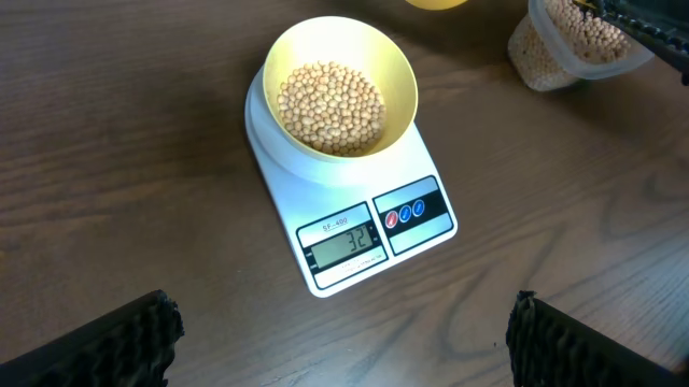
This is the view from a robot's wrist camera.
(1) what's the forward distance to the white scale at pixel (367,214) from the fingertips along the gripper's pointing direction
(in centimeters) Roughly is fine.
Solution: 20
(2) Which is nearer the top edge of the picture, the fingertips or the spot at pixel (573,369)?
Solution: the fingertips
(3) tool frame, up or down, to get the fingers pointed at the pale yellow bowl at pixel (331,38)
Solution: up
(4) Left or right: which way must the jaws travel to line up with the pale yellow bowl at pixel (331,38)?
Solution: left
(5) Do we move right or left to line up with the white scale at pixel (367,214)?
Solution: right
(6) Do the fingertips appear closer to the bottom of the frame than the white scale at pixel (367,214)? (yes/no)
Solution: yes
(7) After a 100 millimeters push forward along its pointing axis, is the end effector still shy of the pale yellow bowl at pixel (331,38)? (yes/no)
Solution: yes
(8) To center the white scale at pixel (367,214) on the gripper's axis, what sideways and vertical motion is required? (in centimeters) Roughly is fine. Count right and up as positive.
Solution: (2, -8)
